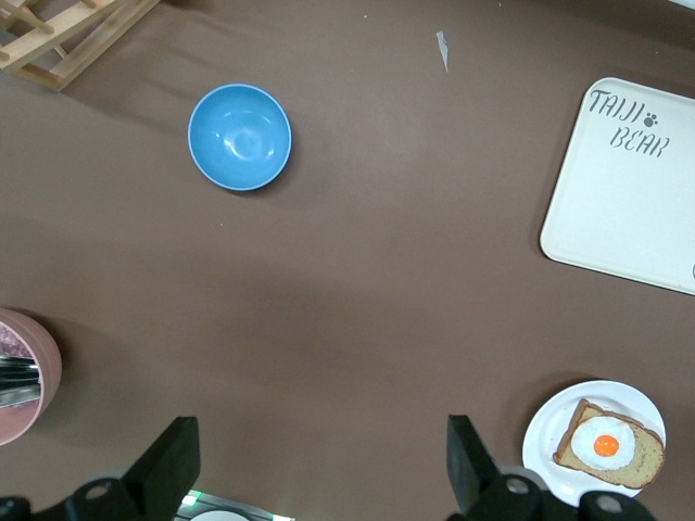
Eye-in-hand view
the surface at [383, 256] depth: 0.624 m
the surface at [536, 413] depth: 0.666 m
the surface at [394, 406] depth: 0.663 m
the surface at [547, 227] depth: 0.617 m
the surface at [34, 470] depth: 0.673 m
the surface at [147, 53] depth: 0.572 m
